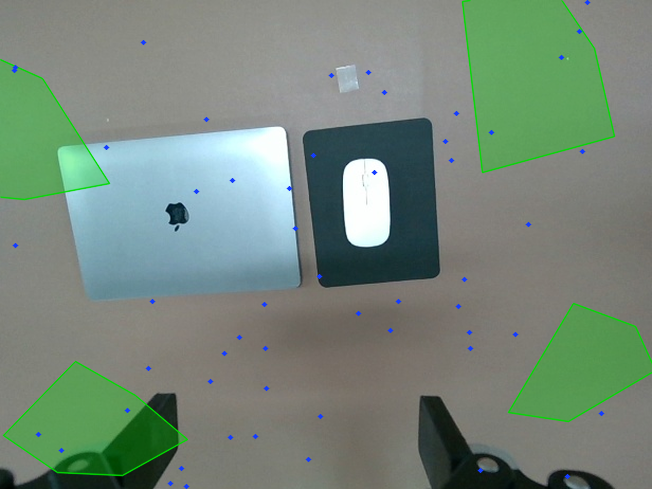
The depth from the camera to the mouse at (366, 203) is 538mm.
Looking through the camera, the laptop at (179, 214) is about 543mm away.
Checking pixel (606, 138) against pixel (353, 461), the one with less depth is pixel (606, 138).
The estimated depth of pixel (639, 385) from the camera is 572mm.
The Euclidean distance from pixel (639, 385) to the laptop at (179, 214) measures 681mm.
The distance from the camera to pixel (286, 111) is 522mm.
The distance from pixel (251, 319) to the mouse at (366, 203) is 228mm.
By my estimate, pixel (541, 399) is 583mm from the camera.
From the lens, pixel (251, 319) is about 579mm away.
